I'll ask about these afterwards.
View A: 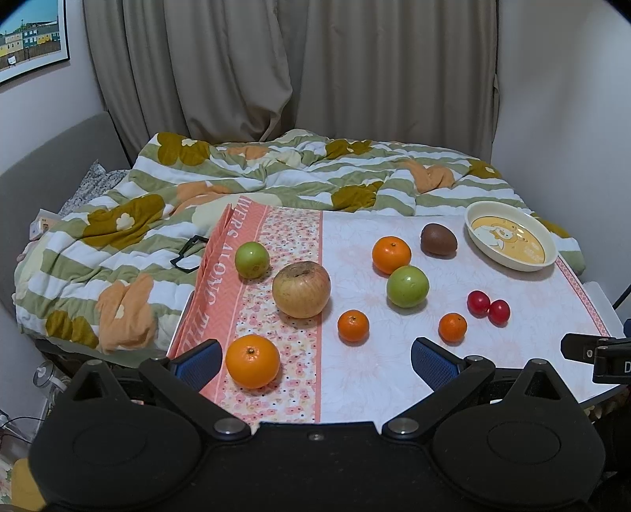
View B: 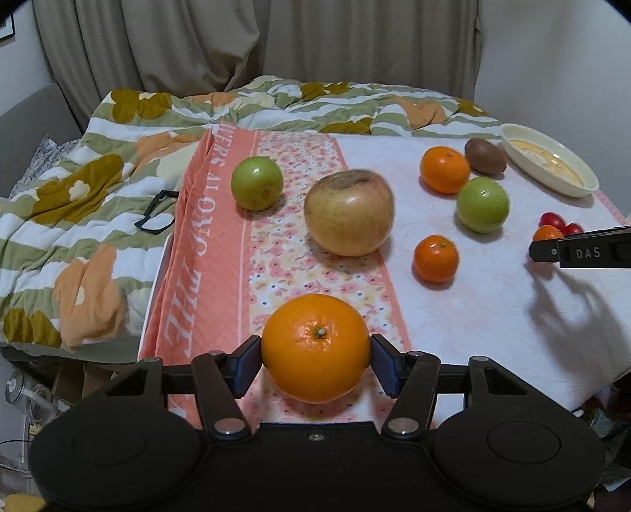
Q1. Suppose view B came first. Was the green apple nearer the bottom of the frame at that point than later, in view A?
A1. No

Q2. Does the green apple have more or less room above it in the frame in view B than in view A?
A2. Less

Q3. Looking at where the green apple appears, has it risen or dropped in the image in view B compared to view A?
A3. Risen

